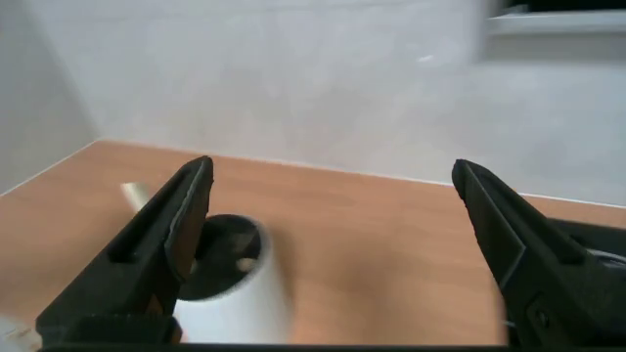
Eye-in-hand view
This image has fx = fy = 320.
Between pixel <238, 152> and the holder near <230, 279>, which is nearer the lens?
The holder near <230, 279>
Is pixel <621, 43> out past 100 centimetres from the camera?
No
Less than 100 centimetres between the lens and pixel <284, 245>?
Yes
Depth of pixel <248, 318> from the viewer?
39 centimetres
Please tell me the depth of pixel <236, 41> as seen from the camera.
76 centimetres
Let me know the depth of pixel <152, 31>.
82 centimetres
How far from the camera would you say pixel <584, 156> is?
64 centimetres
